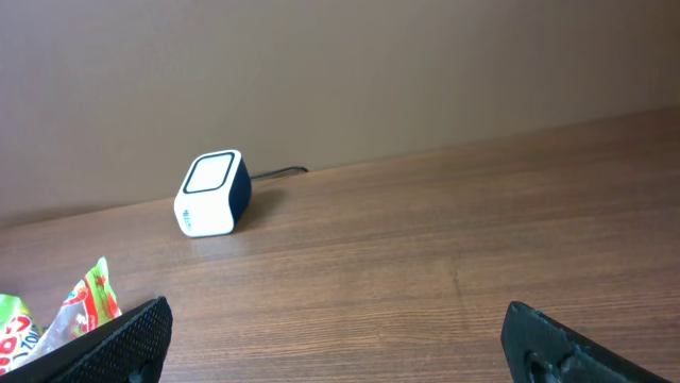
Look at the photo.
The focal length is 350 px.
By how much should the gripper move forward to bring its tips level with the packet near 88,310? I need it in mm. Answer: 190
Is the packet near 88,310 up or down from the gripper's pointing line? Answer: down
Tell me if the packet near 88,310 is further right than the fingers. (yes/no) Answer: No
